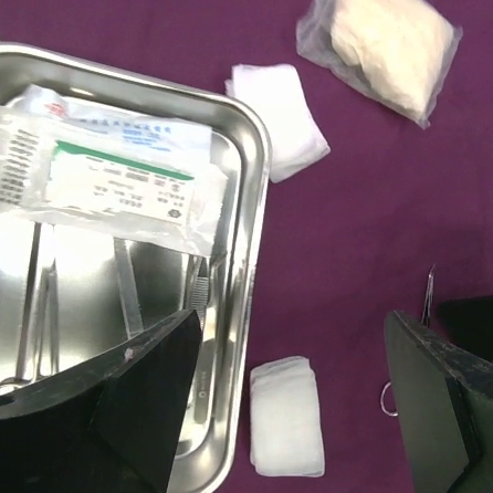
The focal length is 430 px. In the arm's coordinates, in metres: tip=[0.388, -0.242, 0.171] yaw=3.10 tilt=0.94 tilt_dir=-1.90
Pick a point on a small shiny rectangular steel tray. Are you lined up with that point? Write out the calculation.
Small shiny rectangular steel tray: pixel (102, 273)
Where the gripper would land, going straight down: (216, 296)
Error right in the picture ≈ -0.070 m
Error up in the picture ≈ 0.015 m
Picture right, in the arm's axes = (cos(yaw), sin(yaw)) = (cos(3.10), sin(3.10)) = (-0.999, 0.042)
Picture up, in the arm's axes = (-sin(yaw), cos(yaw)) = (-0.042, -0.999)
Move = error right × picture right + error up × picture up = -0.070 × (-0.999, 0.042) + 0.015 × (-0.042, -0.999) = (0.069, -0.018) m
Goal = tip + move = (0.388, -0.242) + (0.069, -0.018) = (0.457, -0.260) m
Distance to move = √(0.069² + (-0.018)²) = 0.071 m
Lined up (within 0.02 m)? 0.071 ≥ 0.02, so no
